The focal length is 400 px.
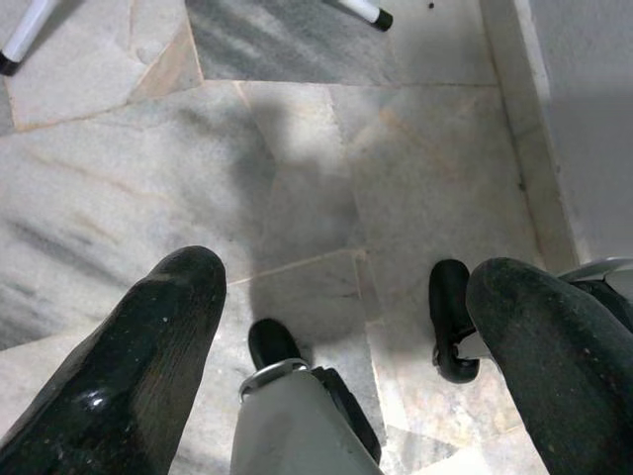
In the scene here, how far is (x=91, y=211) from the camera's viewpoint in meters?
0.619

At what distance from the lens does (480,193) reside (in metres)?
0.680

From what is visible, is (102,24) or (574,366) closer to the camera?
(574,366)

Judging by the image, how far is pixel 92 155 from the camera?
2.046ft

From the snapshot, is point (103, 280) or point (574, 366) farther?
point (103, 280)

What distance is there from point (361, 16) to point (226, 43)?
22.4 cm

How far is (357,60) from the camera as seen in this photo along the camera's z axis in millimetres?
675

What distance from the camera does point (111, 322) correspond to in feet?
0.215

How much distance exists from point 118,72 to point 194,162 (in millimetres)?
188

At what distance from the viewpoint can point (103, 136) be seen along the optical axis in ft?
2.054

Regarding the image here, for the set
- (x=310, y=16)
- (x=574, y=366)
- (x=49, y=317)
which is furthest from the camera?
(x=310, y=16)

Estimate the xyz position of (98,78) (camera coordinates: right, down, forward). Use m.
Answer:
(-0.352, -0.251, 0.630)

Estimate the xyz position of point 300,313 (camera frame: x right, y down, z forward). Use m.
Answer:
(-0.032, 0.121, 0.637)

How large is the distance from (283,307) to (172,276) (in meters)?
0.566

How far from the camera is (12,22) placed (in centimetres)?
62.0

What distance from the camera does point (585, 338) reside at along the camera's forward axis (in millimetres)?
65

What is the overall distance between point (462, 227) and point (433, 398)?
285 millimetres

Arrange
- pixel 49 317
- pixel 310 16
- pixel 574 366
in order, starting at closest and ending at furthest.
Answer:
pixel 574 366 → pixel 49 317 → pixel 310 16

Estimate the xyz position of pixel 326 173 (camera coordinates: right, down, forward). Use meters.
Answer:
(0.010, -0.103, 0.656)

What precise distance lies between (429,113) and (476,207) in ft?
0.584

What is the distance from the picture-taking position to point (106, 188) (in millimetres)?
622

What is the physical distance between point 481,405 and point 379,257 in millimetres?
295
